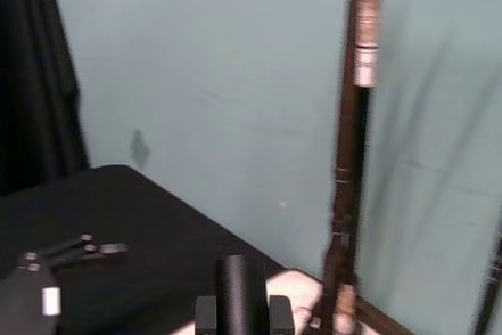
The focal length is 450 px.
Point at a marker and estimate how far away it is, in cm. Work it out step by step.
Pixel: (244, 318)
Edge pixels: (217, 329), (267, 328)
Span in the image = sqrt((267 - 217)^2 + (329 - 328)^2) = 50 px
Real span ≈ 1.7 cm
Depth = focal length * real span / span in the image = 450 * 1.7 / 50 = 15.3 cm
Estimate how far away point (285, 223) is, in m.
0.516
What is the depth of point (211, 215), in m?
0.638
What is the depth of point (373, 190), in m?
0.402
